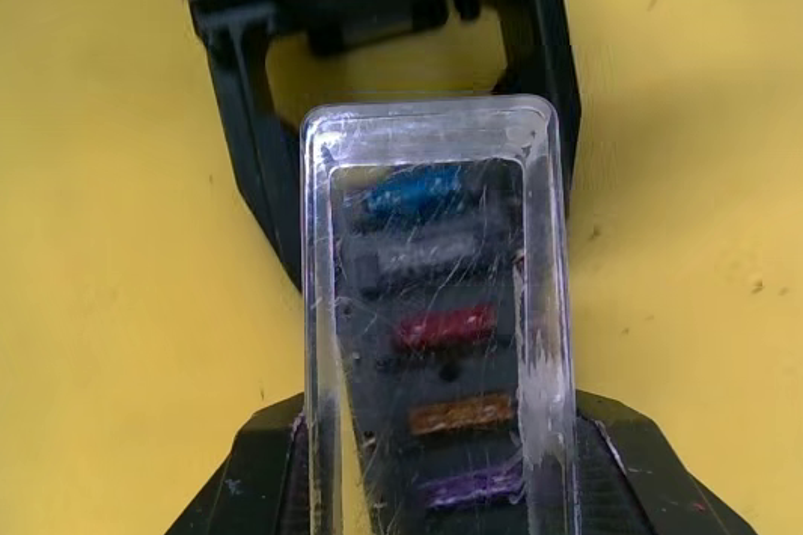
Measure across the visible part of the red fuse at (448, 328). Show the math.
True size ~ 1.7 cm
Edge pixels: (396, 336), (496, 322)
Apparent size = sqrt((496 - 396)**2 + (336 - 322)**2) = 101 px
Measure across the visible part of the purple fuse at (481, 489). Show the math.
True size ~ 1.6 cm
Edge pixels: (425, 502), (522, 480)
Apparent size = sqrt((522 - 425)**2 + (502 - 480)**2) = 99 px
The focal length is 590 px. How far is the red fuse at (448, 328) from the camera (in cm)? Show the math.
Distance = focal length * true size / apparent size = 590 * 1.7 / 101 = 9.9 cm
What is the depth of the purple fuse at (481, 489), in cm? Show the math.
Distance = focal length * true size / apparent size = 590 * 1.6 / 99 = 9.5 cm
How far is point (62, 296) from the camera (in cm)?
15.5
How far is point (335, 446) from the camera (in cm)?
9.8
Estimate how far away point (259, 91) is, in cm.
12.1
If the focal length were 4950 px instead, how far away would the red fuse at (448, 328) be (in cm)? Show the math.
Distance = focal length * true size / apparent size = 4950 * 1.7 / 101 = 83.3 cm
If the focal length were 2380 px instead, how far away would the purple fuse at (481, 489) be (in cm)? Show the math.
Distance = focal length * true size / apparent size = 2380 * 1.6 / 99 = 38.5 cm
